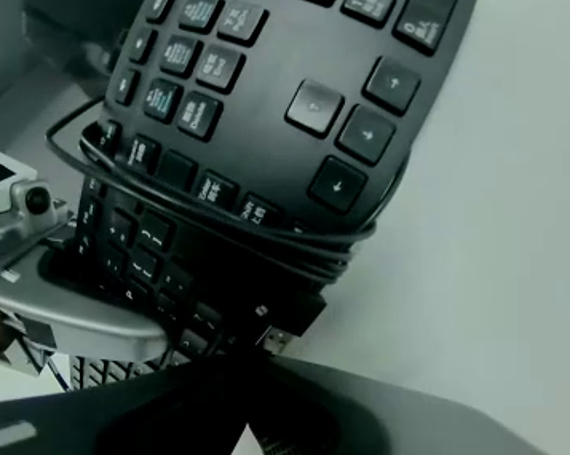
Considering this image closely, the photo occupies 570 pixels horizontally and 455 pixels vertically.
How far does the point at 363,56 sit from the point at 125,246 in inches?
5.60

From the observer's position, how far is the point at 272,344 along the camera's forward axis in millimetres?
113

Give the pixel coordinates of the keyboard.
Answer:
[281, 27]

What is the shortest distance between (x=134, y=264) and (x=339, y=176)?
10.9cm

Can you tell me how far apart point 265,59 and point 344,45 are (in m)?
0.034

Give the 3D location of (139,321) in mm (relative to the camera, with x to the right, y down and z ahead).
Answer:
(-76, 51, 109)

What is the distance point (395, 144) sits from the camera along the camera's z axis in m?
0.097

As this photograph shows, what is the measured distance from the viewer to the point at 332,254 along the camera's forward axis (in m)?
0.083

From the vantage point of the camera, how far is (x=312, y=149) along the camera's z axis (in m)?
0.102

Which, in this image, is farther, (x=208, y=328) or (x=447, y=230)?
(x=208, y=328)

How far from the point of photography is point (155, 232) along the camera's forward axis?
0.340 feet

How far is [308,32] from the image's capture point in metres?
0.087

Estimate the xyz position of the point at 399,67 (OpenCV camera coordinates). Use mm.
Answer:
(49, -66, 87)

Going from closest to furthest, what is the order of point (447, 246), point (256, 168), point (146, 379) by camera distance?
point (146, 379) → point (447, 246) → point (256, 168)

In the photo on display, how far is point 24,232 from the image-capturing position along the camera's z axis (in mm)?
103

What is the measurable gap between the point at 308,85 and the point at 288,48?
0.062 ft

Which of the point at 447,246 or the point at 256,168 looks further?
the point at 256,168

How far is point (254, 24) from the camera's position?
0.286ft
